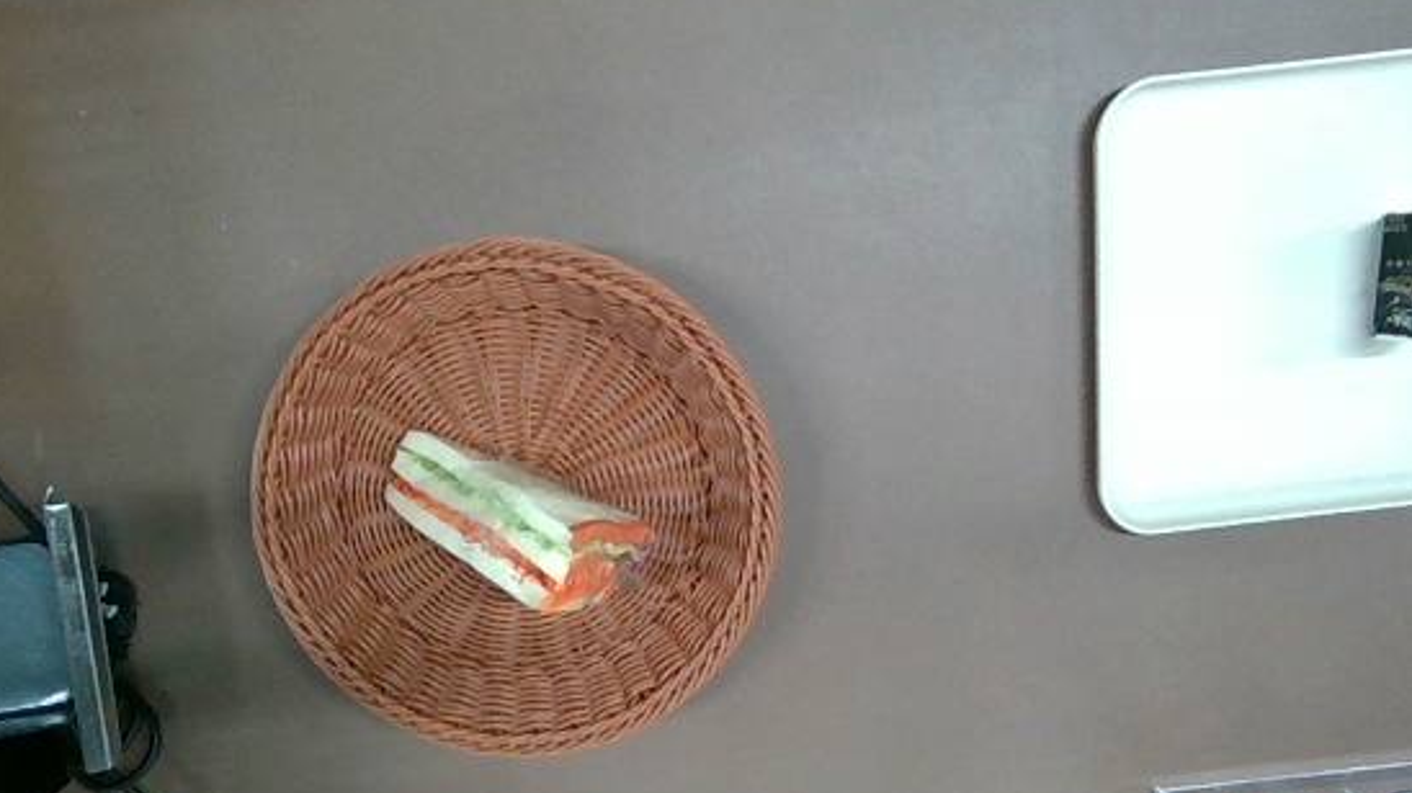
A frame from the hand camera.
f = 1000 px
Report the depth value at the basket.
[1] 1.132 meters
[2] 0.337 meters
[3] 0.618 meters
[4] 2.075 meters
Answer: [3] 0.618 meters
depth from camera for the tray
[1] 0.606 meters
[2] 1.307 meters
Answer: [1] 0.606 meters
Give me the width of the basket, please.
[1] 0.136 meters
[2] 0.063 meters
[3] 0.294 meters
[4] 0.029 meters
Answer: [3] 0.294 meters
